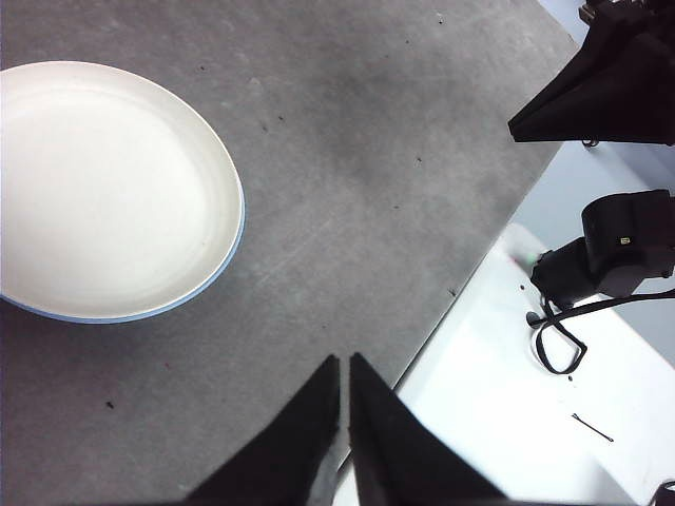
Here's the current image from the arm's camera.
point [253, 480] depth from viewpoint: 7.1 cm
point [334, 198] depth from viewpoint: 46.9 cm
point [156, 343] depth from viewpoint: 34.4 cm
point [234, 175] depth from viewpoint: 34.9 cm
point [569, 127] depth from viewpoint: 31.6 cm
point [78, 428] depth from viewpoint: 30.3 cm
